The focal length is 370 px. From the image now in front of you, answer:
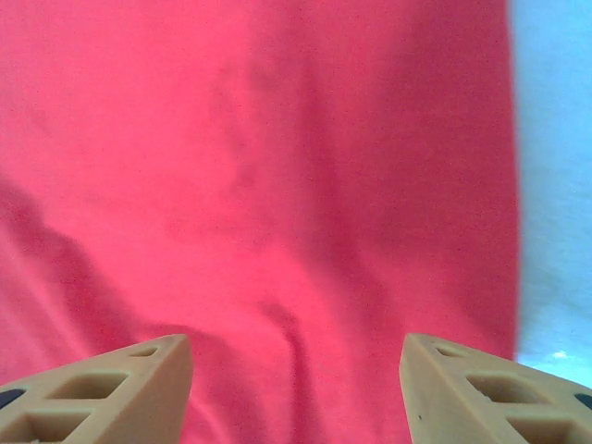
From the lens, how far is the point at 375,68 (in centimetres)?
11.3

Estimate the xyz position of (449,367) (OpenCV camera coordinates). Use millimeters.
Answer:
(31, 29, 71)

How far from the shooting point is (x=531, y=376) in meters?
0.067

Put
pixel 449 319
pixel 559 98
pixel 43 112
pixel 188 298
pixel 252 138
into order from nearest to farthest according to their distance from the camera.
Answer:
pixel 559 98
pixel 449 319
pixel 252 138
pixel 188 298
pixel 43 112

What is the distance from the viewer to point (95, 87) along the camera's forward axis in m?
0.174

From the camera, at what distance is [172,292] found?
0.177m

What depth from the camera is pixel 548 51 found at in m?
0.093

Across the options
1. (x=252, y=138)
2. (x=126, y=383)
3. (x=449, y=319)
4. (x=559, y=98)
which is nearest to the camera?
(x=126, y=383)

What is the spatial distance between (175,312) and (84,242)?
71 millimetres

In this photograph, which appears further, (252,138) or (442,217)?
(252,138)

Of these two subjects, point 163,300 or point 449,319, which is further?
point 163,300

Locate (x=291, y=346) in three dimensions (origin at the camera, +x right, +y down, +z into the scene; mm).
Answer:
(-1, 52, 148)

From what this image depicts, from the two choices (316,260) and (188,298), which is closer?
(316,260)

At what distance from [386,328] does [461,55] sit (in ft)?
0.296

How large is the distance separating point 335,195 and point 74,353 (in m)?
0.210

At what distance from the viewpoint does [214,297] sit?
16.3cm

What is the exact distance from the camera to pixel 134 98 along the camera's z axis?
0.537ft

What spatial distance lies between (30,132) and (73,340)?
0.129 metres

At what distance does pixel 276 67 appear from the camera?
0.129 meters

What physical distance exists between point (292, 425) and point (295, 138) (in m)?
0.121

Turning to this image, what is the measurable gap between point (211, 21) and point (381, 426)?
0.166 m

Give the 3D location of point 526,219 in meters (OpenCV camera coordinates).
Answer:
(0.066, 0.000, 0.102)

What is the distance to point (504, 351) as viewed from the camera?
0.366ft
